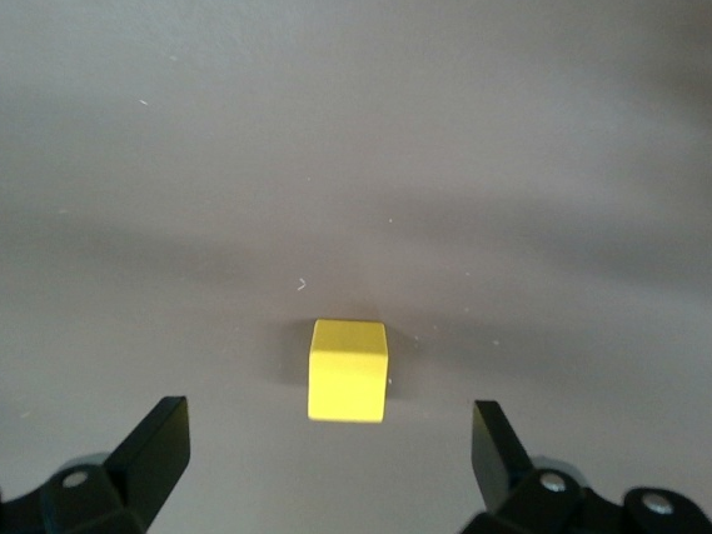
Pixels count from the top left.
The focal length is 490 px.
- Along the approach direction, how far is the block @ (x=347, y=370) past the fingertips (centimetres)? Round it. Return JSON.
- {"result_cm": 14}
